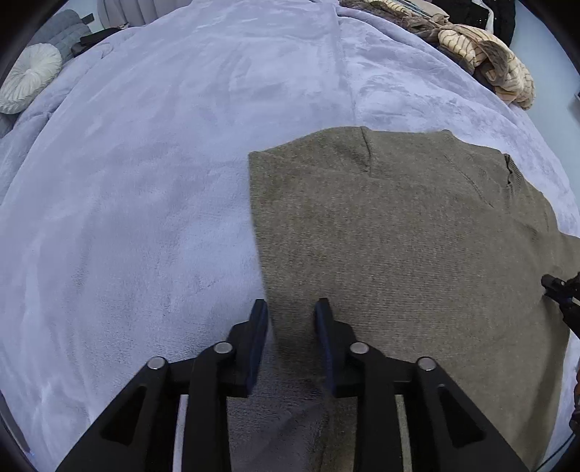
Which is further off, pixel (x=341, y=390) or the bed near (x=145, y=182)?
(A) pixel (x=341, y=390)
(B) the bed near (x=145, y=182)
B
How far away from the viewer does pixel (x=429, y=114) sit?
(A) 28 centimeters
(B) 40 centimeters
(C) 19 centimeters
C
Which is farther out, pixel (x=422, y=150) or pixel (x=312, y=284)?
(A) pixel (x=312, y=284)
(B) pixel (x=422, y=150)
B
depth from camera for pixel (x=326, y=167)
(A) 16 centimeters
(B) 9 centimeters
A
Less than 27 centimeters between the lens and pixel (x=411, y=312)?
(A) Yes
(B) No
A
Kindly provide the distance between the bed near (x=145, y=182) and pixel (x=312, y=284).
(A) 30 centimeters
(B) 62 centimeters
(C) 15 centimeters
(D) 7 centimeters
C
